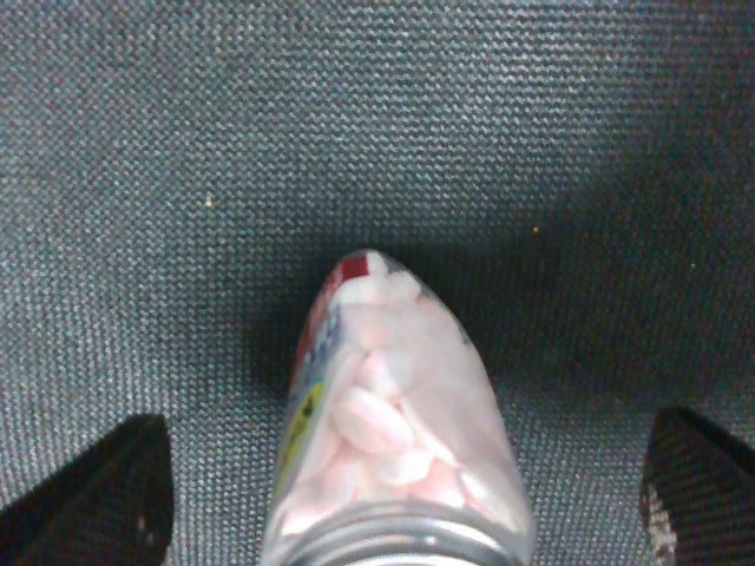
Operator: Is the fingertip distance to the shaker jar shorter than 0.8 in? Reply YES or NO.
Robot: NO.
